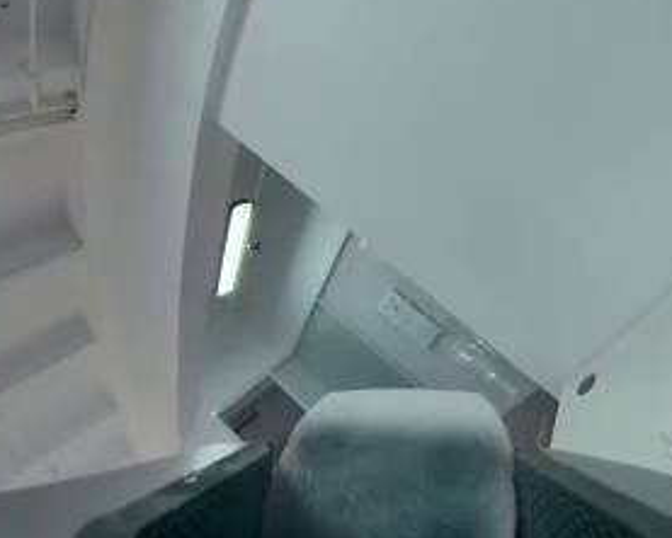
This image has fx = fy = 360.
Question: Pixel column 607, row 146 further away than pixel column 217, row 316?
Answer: No.

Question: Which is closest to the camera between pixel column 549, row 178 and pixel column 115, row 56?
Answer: Pixel column 549, row 178.

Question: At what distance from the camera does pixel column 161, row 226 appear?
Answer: ~1.81 m.

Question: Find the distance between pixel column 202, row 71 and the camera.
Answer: ~1.22 m.

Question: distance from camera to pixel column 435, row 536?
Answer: ~0.07 m.

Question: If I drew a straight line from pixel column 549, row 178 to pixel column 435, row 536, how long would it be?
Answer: ~0.84 m.

